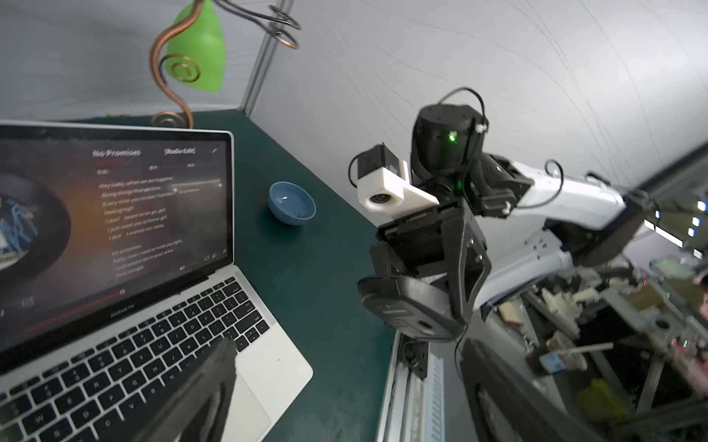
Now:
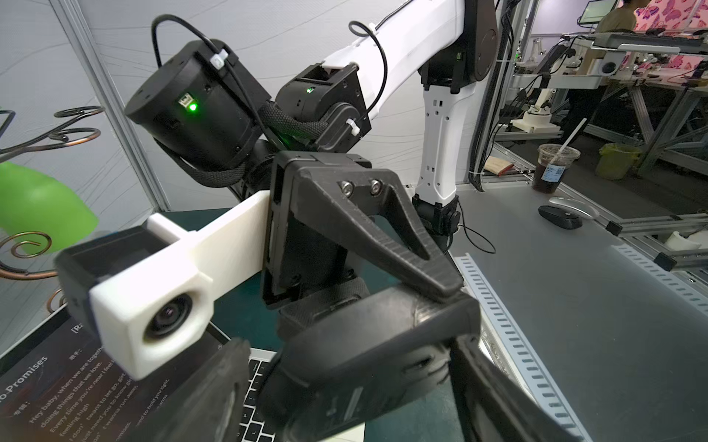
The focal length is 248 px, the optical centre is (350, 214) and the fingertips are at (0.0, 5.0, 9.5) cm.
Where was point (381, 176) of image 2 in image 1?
[484, 258]
